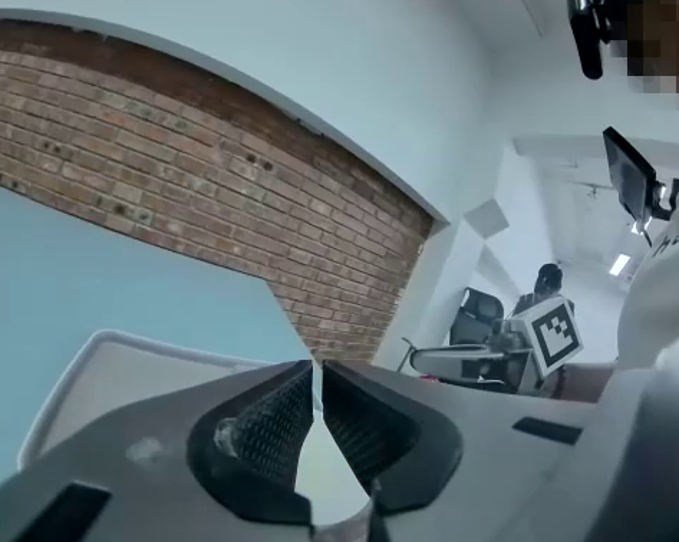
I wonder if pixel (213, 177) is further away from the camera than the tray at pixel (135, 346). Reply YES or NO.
YES
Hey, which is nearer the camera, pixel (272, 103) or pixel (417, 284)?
pixel (272, 103)
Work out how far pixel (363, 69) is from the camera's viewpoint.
711 millimetres
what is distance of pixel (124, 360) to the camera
186 millimetres
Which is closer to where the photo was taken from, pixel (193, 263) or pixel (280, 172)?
pixel (193, 263)
